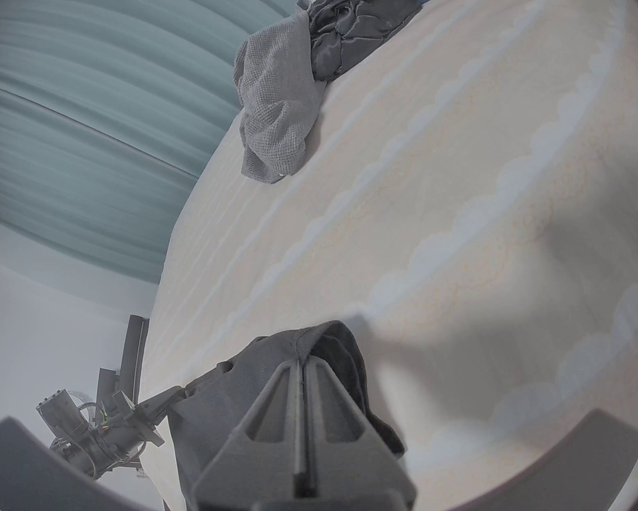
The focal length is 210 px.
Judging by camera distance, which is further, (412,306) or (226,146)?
(226,146)

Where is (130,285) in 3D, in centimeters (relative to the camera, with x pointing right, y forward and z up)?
(-210.1, 183.7, -35.1)

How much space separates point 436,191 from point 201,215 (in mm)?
636

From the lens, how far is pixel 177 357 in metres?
0.341

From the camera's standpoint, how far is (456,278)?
0.285 ft

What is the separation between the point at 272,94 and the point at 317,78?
3.56 inches

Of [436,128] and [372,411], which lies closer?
[372,411]

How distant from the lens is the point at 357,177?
0.496ft

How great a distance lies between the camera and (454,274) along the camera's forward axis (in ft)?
0.288

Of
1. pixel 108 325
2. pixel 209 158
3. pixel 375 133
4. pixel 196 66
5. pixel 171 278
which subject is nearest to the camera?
pixel 375 133

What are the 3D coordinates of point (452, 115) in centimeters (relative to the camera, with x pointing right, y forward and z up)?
(8.5, 10.6, 8.5)

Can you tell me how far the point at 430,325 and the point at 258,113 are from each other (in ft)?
0.762

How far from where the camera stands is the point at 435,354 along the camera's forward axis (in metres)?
0.082

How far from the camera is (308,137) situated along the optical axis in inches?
9.02

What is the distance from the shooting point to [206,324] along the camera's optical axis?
0.894ft

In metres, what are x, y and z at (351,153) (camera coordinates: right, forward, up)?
(0.028, 0.164, 0.083)

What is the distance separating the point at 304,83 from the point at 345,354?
279mm

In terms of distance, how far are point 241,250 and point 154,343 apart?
672 mm

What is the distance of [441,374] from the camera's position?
78 millimetres

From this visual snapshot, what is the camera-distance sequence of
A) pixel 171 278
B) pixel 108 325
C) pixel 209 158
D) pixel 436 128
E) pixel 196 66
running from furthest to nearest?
pixel 108 325 → pixel 209 158 → pixel 196 66 → pixel 171 278 → pixel 436 128

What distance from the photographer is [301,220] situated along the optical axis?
184 mm

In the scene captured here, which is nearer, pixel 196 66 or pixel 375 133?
pixel 375 133

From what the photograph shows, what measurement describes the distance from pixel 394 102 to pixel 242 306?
23.6cm
